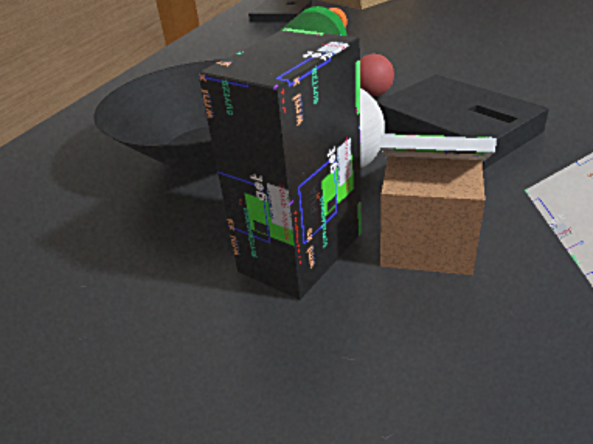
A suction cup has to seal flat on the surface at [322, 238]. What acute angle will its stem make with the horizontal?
Approximately 0 degrees
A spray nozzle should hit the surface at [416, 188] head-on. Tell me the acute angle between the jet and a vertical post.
Approximately 2 degrees
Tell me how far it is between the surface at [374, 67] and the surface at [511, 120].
Approximately 134 millimetres
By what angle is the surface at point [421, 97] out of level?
Approximately 0 degrees
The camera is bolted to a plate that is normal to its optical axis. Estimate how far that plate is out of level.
Approximately 53 degrees
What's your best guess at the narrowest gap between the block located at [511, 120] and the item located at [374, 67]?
Approximately 25 millimetres
